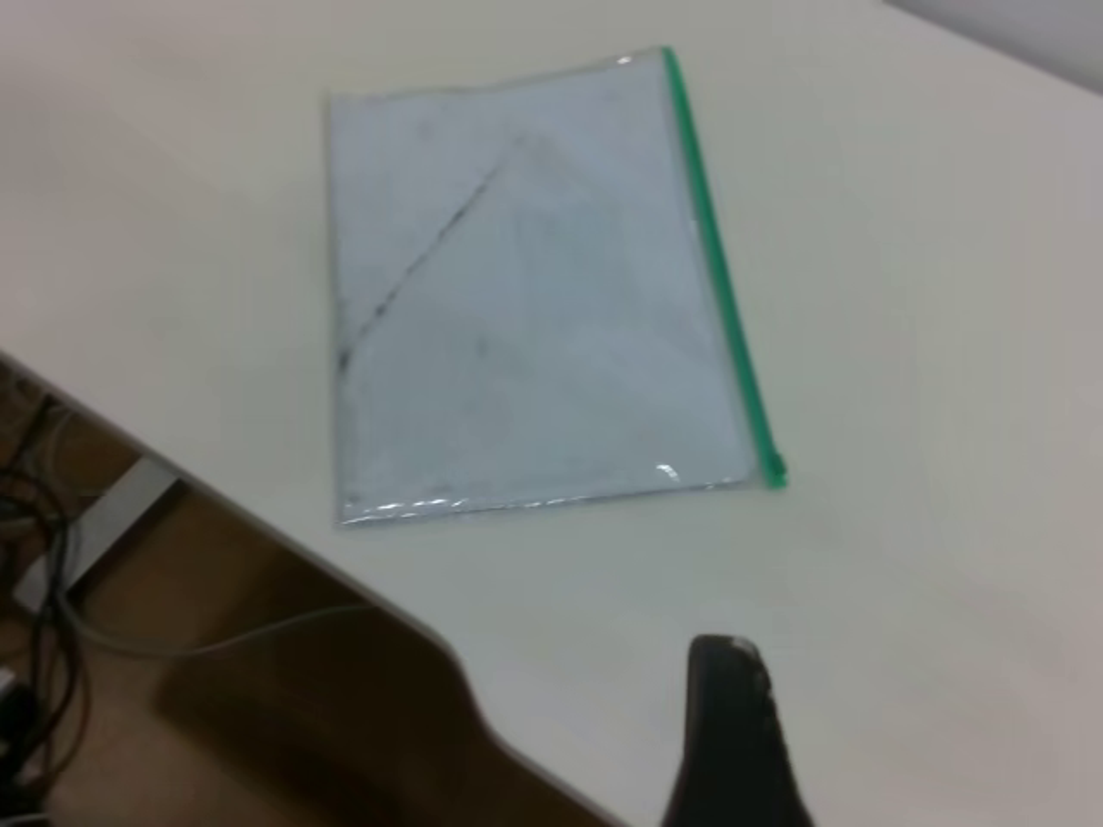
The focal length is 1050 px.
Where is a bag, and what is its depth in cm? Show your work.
Position in the image: (533, 292)
Endpoints: (334, 302), (725, 267)
Span in pixels = sqrt((725 - 334)**2 + (302 - 267)**2) = 393 px
Physical span ~ 22.6 cm
Depth = focal length * physical span / span in pixels = 1050 * 22.6 / 393 = 60.4 cm
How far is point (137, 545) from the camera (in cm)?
130.4
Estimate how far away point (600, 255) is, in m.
0.615
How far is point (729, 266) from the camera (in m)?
0.616
